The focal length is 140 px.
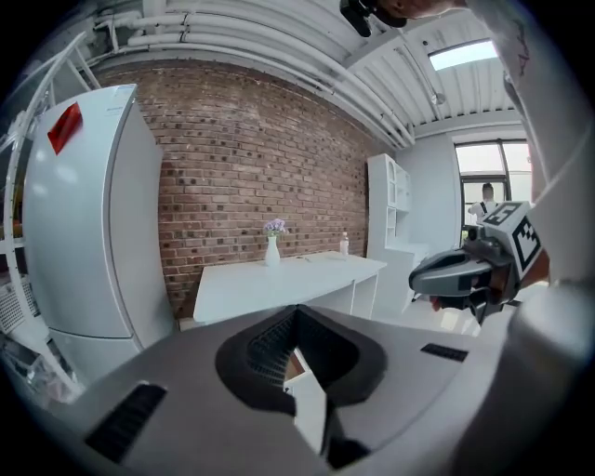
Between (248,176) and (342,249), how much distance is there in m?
0.904

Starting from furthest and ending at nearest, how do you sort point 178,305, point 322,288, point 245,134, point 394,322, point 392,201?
point 392,201 > point 394,322 > point 245,134 > point 178,305 > point 322,288

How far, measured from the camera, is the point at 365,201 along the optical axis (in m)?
1.743

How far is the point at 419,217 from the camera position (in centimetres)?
201.2

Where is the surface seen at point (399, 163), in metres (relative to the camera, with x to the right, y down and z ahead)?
(2.016, -1.431, 2.215)

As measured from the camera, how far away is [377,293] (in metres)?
1.569

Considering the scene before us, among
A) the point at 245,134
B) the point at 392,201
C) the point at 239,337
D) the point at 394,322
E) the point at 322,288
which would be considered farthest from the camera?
the point at 392,201

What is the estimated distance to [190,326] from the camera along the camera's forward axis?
2.554 feet

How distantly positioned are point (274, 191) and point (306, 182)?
1.072 feet

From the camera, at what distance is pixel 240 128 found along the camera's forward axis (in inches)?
34.43

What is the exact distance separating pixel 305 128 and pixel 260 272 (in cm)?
134.4

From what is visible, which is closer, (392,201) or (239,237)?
(239,237)

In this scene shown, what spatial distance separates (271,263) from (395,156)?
3117 millimetres

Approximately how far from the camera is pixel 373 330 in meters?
0.066

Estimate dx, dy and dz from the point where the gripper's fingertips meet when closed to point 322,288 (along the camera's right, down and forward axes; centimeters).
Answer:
(11.1, 19.1, 51.3)

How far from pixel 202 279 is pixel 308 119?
162.4cm

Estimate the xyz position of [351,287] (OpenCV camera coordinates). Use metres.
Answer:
(0.363, 0.340, 0.856)

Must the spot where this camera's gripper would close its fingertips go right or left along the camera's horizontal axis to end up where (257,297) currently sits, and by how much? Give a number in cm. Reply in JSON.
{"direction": "left", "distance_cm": 16.8}

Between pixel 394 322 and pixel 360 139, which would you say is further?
pixel 360 139

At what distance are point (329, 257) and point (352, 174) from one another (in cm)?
109.0

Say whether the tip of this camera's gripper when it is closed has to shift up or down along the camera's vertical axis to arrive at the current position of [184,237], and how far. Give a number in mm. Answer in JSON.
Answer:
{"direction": "up", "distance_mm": 43}

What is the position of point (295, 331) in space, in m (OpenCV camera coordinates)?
(-0.001, 0.077, 0.101)

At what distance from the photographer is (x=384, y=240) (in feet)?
4.987

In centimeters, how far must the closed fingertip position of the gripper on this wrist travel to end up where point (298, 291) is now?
52.5

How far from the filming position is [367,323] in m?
0.074

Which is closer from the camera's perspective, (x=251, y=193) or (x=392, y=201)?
(x=251, y=193)

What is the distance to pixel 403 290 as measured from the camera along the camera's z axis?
4.242ft
